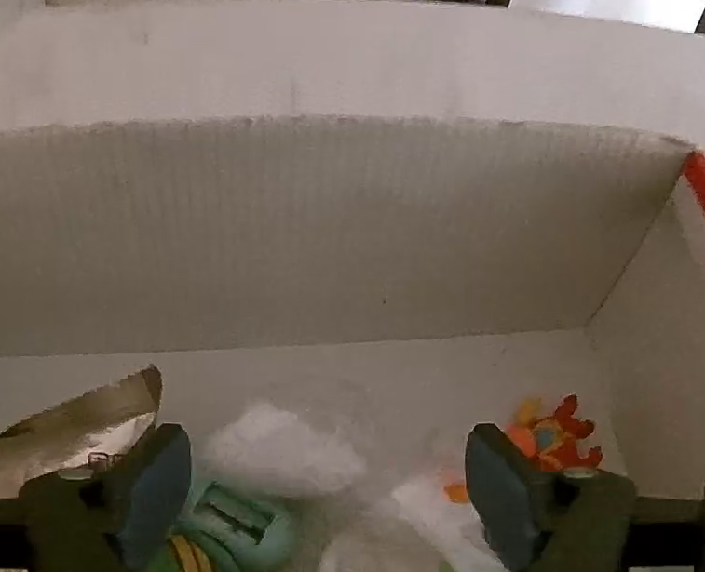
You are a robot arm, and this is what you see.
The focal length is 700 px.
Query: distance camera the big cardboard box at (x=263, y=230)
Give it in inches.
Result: around 8.5 inches
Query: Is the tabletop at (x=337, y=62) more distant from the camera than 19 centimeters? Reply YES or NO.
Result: YES
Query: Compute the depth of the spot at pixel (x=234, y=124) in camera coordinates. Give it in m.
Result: around 0.185 meters
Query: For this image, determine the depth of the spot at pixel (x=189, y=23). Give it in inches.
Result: around 15.4 inches
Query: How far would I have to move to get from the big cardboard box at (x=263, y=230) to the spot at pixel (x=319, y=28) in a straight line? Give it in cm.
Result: around 23.0 centimeters
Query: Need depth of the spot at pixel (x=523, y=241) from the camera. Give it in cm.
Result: around 23.5 centimeters
